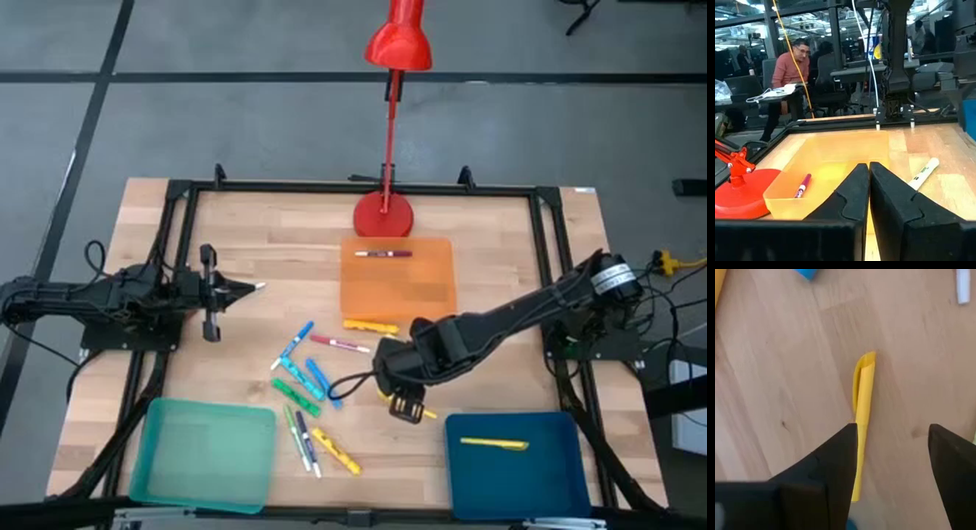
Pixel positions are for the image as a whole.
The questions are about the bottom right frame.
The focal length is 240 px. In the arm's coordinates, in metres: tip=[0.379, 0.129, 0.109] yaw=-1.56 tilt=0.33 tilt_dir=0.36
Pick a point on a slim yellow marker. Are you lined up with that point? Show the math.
Slim yellow marker: at (861, 406)
Spot straight below the gripper: (899, 414)
Gap right in the image ≈ -0.033 m
Gap up in the image ≈ 0.007 m
Image right, in the arm's axes = (cos(yaw), sin(yaw)) = (cos(-1.56), sin(-1.56)) = (0.011, -1.000)
Image up, in the arm's axes = (-sin(yaw), cos(yaw)) = (1.000, 0.011)
Move = gap right × image right + gap up × image up = -0.033 × (0.011, -1.000) + 0.007 × (1.000, 0.011) = (0.007, 0.033) m
New position = tip + move = (0.379, 0.129) + (0.007, 0.033) = (0.386, 0.162) m
Distance to move = √(0.007² + 0.033²) = 0.034 m
Lined up (within 0.02 m)? 0.034 ≥ 0.02, so no
